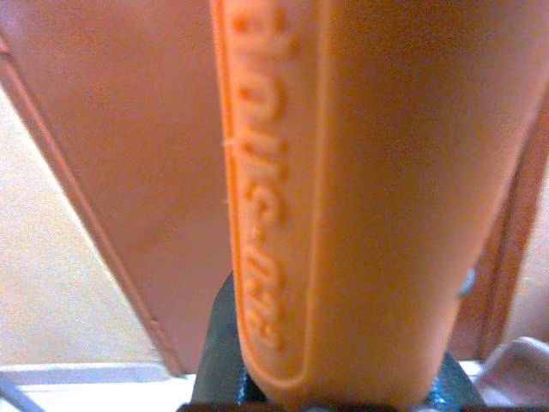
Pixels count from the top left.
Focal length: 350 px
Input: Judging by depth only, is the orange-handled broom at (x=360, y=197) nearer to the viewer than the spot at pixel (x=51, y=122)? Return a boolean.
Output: true
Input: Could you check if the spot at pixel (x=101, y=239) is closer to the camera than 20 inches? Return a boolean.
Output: false
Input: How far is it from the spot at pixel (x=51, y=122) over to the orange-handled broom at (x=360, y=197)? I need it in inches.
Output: I'd say 27.6 inches.
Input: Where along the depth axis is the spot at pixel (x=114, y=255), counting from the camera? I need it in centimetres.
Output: About 77.1 centimetres.
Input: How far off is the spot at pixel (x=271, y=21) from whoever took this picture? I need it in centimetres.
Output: It's about 4.3 centimetres away.
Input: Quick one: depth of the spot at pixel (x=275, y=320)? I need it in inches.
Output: Approximately 2.4 inches.
